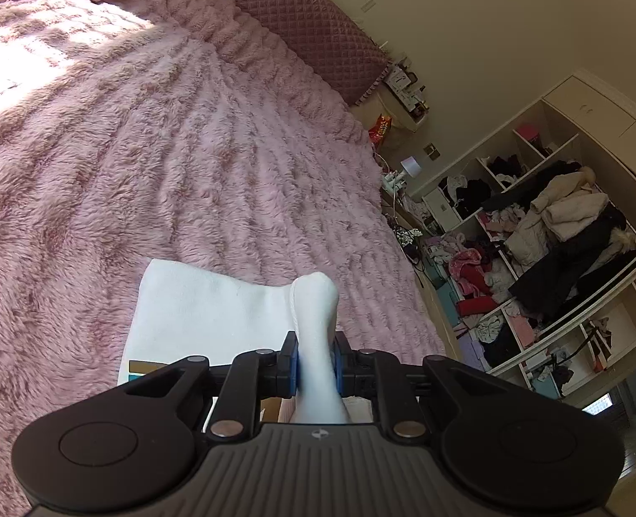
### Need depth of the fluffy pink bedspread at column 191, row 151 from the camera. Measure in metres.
The depth is 0.443 m.

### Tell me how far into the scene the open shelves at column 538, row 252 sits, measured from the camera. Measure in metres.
Looks like 1.865 m.

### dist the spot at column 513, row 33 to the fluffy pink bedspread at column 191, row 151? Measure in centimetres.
roughly 259.4 cm

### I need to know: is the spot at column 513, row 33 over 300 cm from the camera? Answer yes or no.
No.

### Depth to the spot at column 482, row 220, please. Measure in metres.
Depth: 2.298 m.

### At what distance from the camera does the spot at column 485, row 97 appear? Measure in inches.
Depth: 80.7 in.

